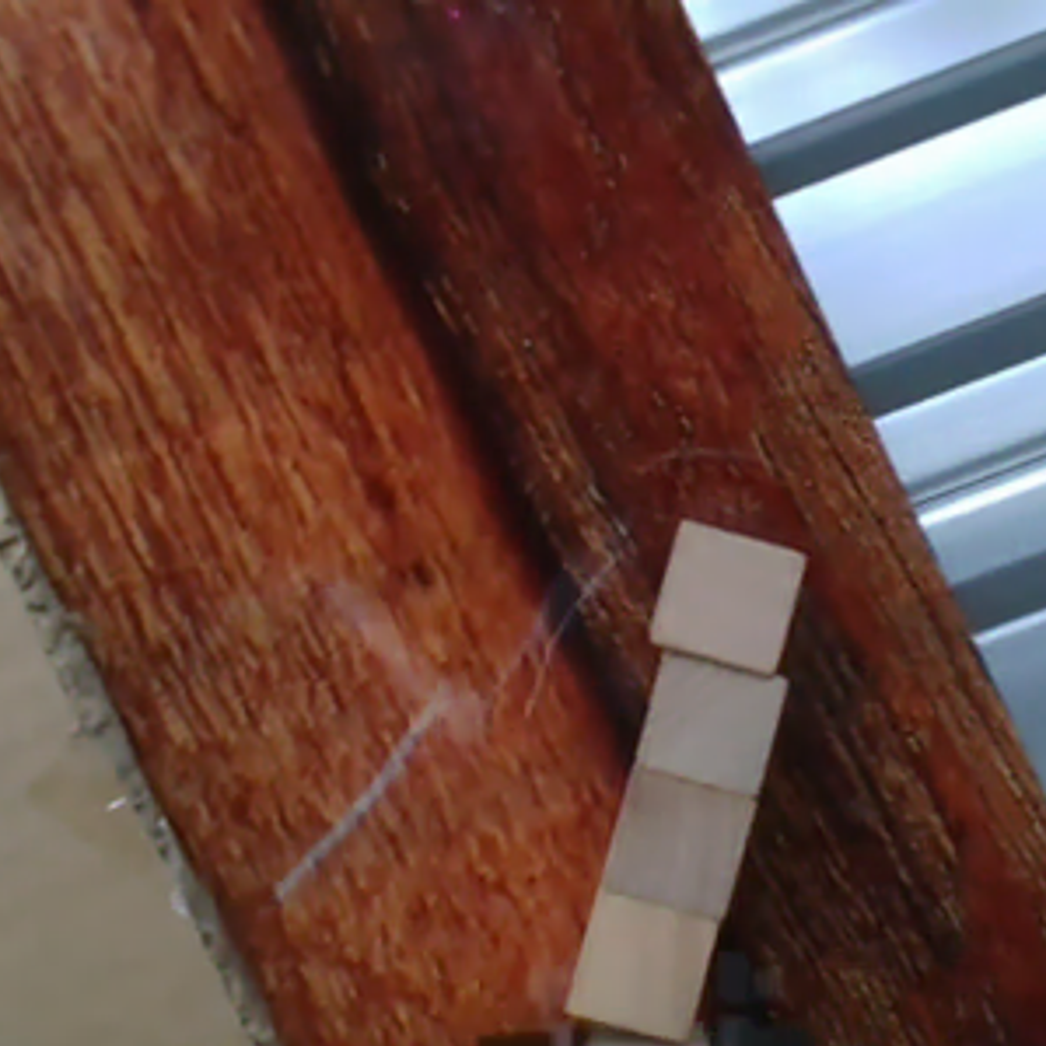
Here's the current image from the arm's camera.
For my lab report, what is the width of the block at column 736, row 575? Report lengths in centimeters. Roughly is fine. The block at column 736, row 575: about 2 cm.
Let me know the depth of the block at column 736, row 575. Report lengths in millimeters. 241 mm.
